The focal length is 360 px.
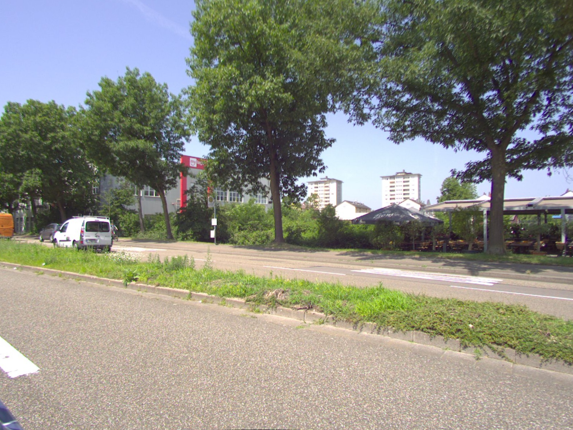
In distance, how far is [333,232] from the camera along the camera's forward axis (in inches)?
1016

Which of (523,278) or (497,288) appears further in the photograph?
(523,278)

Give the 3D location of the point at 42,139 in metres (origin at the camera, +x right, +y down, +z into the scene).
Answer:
(-29.78, -8.92, 41.73)

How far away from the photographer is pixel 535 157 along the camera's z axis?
1503 cm

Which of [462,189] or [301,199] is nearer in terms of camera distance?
[301,199]

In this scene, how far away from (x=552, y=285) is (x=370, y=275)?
464 cm

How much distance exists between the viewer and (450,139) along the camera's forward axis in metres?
16.1

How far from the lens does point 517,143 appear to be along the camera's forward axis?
14859mm

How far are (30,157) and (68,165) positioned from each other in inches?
288

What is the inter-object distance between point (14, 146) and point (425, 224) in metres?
42.0

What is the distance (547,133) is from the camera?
15.2 m

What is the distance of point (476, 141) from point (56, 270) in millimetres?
16562

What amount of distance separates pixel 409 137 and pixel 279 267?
11.1 m

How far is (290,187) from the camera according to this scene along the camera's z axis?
81.4 feet

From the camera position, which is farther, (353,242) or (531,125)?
(353,242)

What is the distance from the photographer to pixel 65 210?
49.3 m

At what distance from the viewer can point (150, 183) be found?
2813 centimetres

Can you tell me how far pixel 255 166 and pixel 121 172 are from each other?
12803mm

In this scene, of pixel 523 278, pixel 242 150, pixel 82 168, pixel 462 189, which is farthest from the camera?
pixel 462 189

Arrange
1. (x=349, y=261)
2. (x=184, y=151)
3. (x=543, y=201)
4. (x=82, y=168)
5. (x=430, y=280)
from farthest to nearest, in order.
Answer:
(x=82, y=168) → (x=184, y=151) → (x=543, y=201) → (x=349, y=261) → (x=430, y=280)

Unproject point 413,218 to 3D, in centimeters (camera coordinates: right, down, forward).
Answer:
(775, 20, 2255)

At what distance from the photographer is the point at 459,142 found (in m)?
17.8

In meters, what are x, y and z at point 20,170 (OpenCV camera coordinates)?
(-29.47, -4.78, 37.83)
